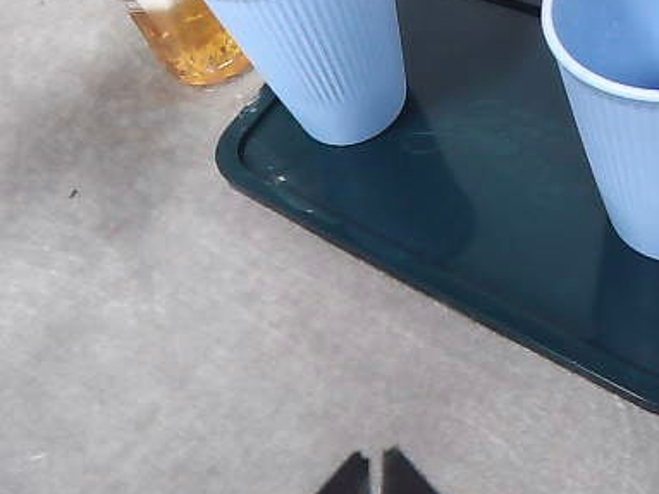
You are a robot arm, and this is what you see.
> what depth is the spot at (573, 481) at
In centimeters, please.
About 26.6 centimeters
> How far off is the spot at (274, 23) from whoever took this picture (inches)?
About 12.2 inches
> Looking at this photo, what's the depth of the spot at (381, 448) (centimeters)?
About 29.7 centimeters
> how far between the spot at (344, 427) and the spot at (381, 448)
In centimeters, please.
About 1.8 centimeters
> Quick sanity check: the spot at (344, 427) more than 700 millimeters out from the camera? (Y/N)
N
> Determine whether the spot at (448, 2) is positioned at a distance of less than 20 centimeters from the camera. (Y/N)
N
